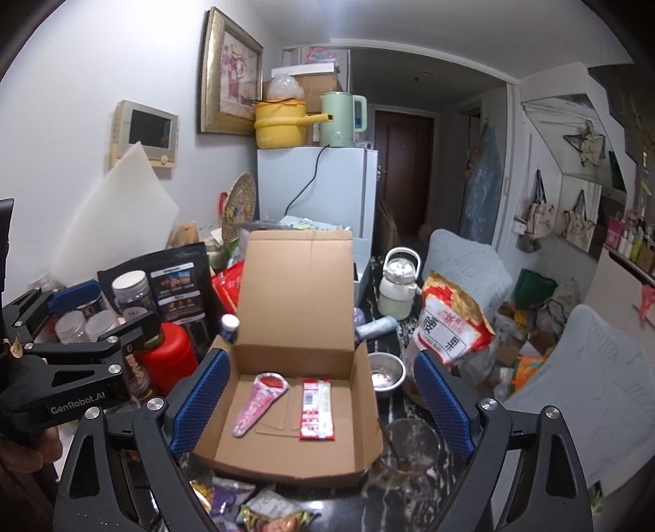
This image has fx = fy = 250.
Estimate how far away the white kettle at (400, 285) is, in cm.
68.0
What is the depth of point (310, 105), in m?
0.94
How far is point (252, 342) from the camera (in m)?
0.46
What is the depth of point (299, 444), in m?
0.36
